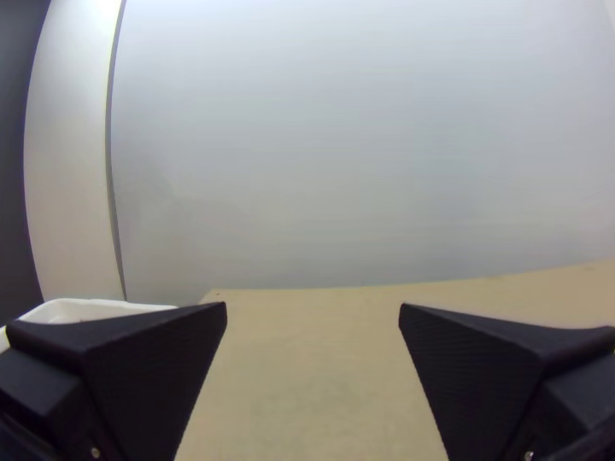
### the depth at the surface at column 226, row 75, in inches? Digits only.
24.6

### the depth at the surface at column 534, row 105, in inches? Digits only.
22.6

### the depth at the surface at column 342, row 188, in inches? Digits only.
26.1

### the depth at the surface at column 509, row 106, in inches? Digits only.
23.0

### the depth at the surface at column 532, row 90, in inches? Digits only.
22.2

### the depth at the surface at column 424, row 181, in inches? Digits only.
25.4

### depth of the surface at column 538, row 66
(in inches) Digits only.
21.4

